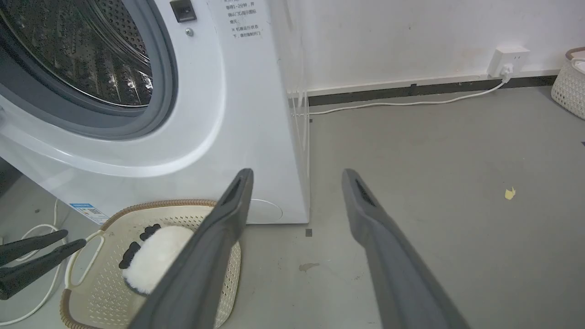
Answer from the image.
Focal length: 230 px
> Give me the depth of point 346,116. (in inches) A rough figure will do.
Somewhere near 33 in.
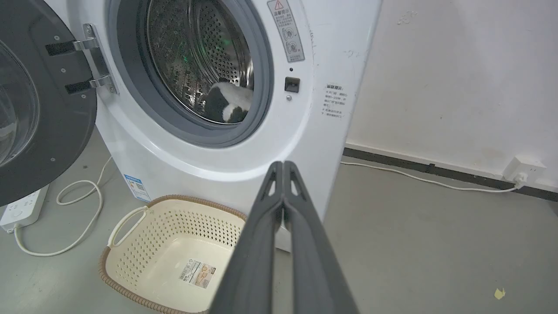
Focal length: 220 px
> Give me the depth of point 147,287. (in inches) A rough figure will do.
Somewhere near 20 in.
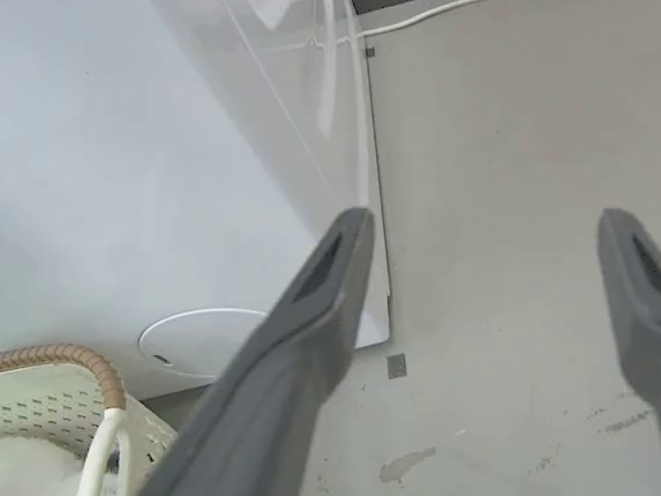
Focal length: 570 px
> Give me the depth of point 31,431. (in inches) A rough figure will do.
Somewhere near 20 in.
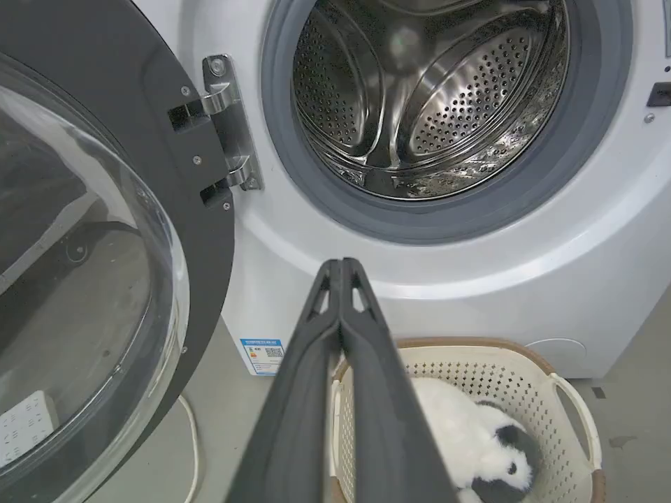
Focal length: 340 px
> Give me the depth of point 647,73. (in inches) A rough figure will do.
Somewhere near 11 in.
